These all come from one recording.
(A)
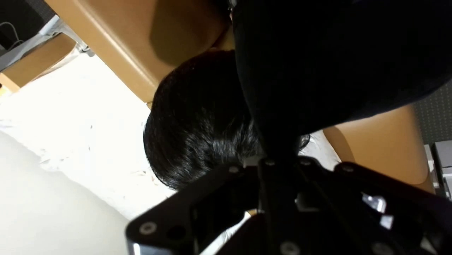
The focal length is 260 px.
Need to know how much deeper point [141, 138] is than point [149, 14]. About 54 centimeters
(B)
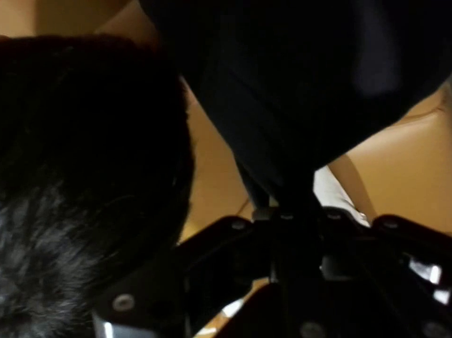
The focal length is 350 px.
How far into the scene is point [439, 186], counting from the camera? About 113 centimeters
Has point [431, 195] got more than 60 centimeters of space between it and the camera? Yes
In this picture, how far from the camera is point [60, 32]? About 69 centimeters
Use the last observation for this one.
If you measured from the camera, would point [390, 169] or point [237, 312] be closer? Point [237, 312]
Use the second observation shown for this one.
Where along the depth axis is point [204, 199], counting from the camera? About 102 centimeters
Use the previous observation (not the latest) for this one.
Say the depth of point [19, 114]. About 156 centimeters
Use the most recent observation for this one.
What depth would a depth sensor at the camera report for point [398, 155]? About 108 centimeters
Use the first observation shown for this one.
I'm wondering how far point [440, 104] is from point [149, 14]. About 164 centimeters
